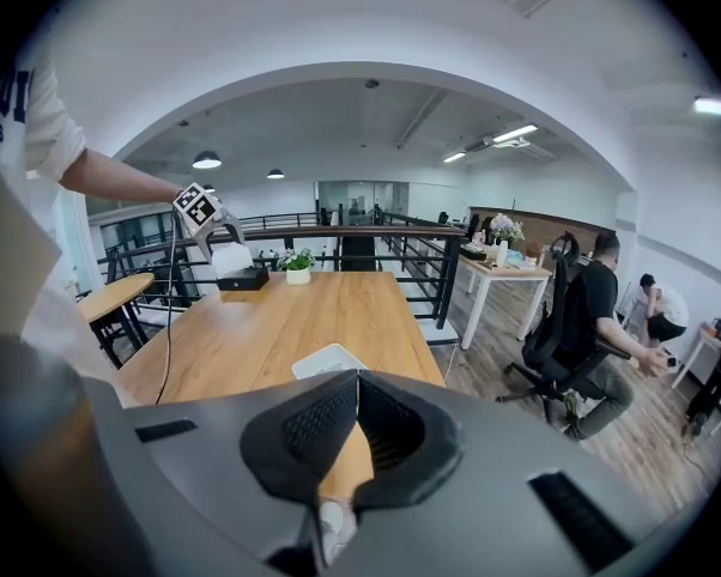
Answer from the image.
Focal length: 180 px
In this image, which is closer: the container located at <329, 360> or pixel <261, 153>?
the container located at <329, 360>

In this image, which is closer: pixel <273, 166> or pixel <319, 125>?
pixel <319, 125>

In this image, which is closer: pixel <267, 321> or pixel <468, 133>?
pixel <267, 321>

